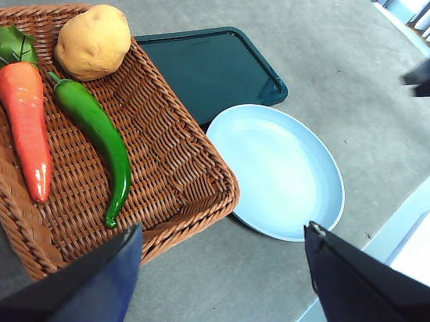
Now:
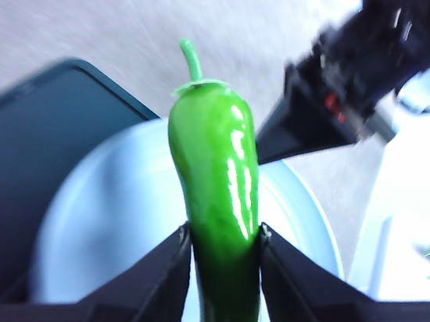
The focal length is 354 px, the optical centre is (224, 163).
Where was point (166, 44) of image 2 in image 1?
[292, 43]
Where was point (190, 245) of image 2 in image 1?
on the gripper
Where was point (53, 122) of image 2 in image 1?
[217, 57]
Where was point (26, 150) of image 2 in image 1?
[201, 65]
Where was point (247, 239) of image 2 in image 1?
moved
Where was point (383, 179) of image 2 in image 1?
out of view
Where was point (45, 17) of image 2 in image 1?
[223, 3]
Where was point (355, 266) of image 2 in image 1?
[392, 219]
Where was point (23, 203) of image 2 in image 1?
[194, 89]
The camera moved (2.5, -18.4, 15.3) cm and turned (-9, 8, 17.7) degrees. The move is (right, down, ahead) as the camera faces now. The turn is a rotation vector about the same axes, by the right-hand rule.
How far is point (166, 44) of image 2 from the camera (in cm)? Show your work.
In image 1: (292, 43)
Lens distortion: small
Without the rotation = (292, 43) rotated by (9, -8, -17.7) degrees = (195, -29)
Parallax in y = -29 - 44 = -73 px
Pixels from centre = -29 - 163 = -192 px
Depth = (focal length · move down - pixels from centre · move ahead) / parallax = (354 · (-18.4) - (-192) · 15.3) / (-73) = (-6513.6 - (-2937.6)) / (-73) = -3576 / (-73) = 49.0 cm
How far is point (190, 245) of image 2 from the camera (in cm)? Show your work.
In image 1: it moves with the camera, so can't triangulate
Estimated depth ≈ 11.3 cm
